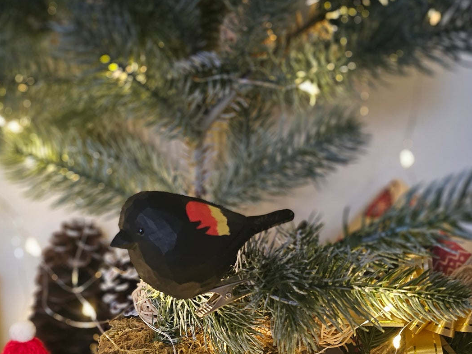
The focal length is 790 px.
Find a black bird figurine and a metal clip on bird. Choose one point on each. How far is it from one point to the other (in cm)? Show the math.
Black bird figurine: at (186, 240), depth ~ 36.9 cm
Metal clip on bird: at (221, 297), depth ~ 38.9 cm
Offset in the image plane ~ 3.3 cm
Depth offset = 38.9 - 36.9 = 2.0 cm
Straight-line distance = sqrt(offset in the image plane**2 + depth offset**2) = sqrt(3.3**2 + 2.0**2) = 3.9 cm
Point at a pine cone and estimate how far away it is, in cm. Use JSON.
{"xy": [66, 306], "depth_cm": 52.6}
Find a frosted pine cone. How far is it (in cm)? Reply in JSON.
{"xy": [118, 283], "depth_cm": 51.4}
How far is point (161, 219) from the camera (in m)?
0.37
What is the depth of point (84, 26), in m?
0.42
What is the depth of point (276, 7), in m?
0.43
